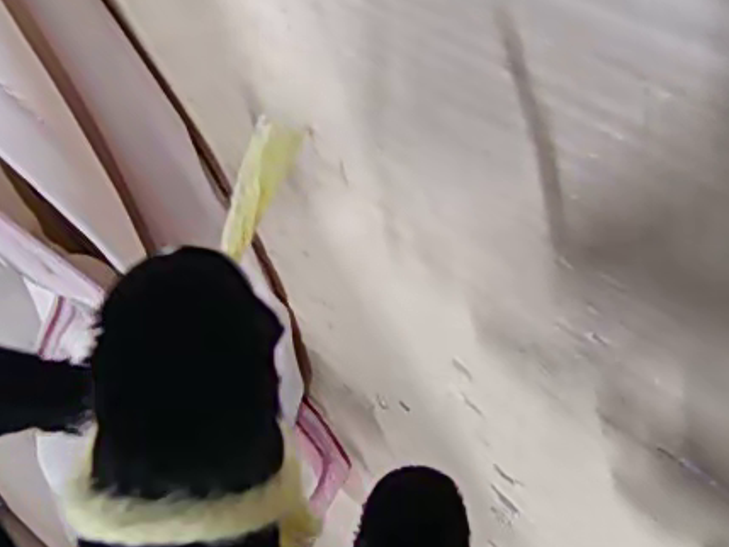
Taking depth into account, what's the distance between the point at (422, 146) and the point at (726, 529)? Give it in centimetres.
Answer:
I get 8.6 cm.
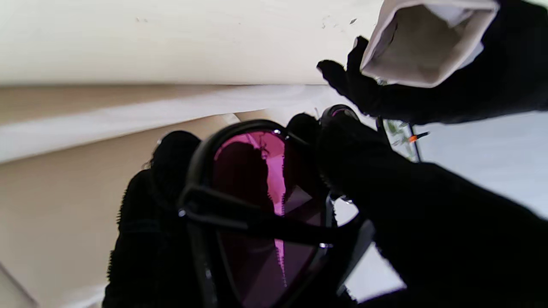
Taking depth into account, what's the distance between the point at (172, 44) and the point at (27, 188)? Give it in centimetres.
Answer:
I get 25.6 cm.
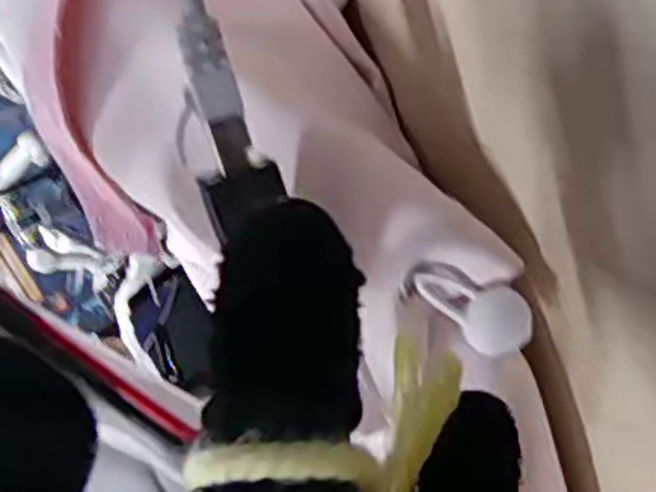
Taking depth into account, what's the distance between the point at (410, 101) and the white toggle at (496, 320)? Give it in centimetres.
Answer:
I get 7.4 cm.
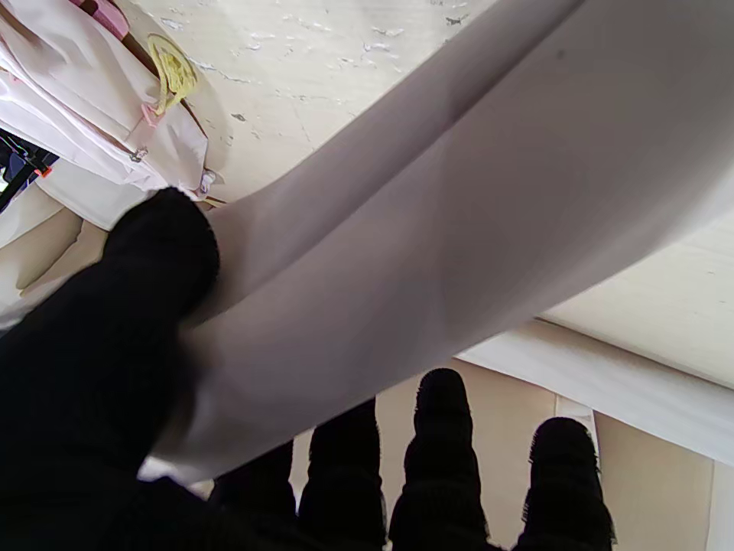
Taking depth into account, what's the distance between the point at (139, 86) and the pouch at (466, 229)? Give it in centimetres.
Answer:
I get 39.7 cm.
